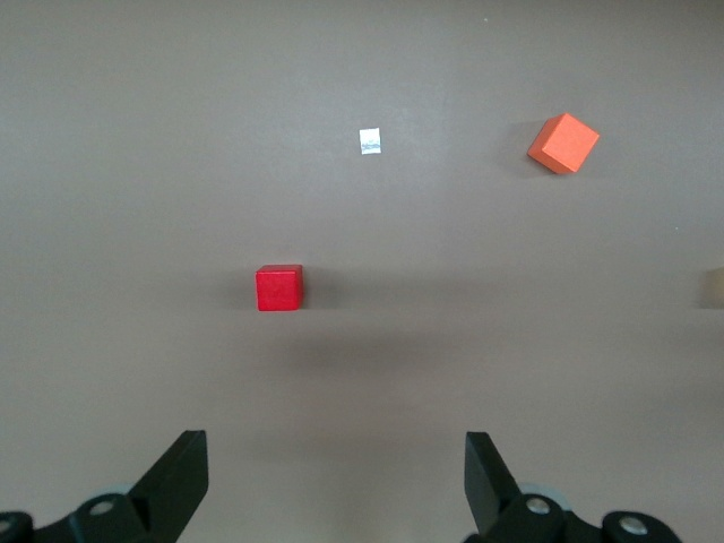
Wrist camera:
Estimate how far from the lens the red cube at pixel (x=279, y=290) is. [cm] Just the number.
52.3
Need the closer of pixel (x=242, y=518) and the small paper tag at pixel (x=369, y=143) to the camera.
small paper tag at pixel (x=369, y=143)
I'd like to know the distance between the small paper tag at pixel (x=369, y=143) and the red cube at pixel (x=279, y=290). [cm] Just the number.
21.1
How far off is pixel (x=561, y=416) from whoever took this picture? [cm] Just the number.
61.4
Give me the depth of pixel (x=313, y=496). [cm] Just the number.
63.6
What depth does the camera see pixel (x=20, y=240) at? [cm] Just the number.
56.1
